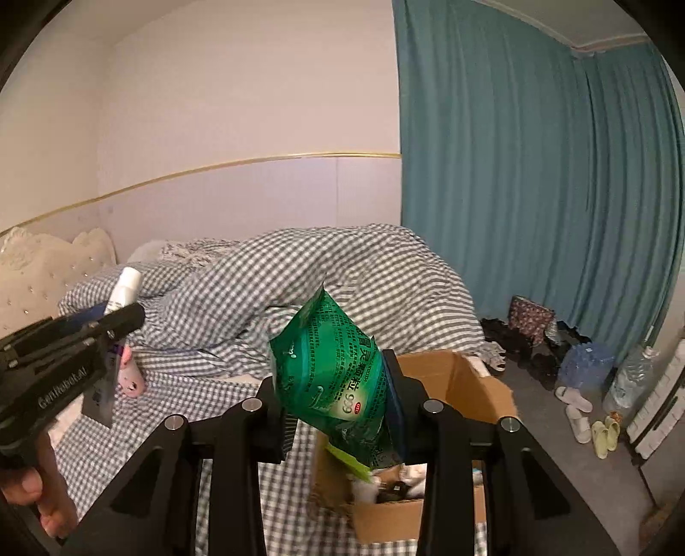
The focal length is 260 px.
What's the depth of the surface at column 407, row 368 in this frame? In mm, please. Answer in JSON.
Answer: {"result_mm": 481}
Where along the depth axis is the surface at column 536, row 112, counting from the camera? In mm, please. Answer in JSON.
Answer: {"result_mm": 1073}
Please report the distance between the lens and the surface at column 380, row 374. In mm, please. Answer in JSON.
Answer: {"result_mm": 97}
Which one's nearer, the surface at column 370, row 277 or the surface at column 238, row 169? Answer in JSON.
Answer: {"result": "surface at column 370, row 277"}
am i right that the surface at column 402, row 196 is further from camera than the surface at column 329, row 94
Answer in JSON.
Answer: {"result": true}
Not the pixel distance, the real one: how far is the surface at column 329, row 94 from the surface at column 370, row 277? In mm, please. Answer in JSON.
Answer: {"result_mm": 1072}
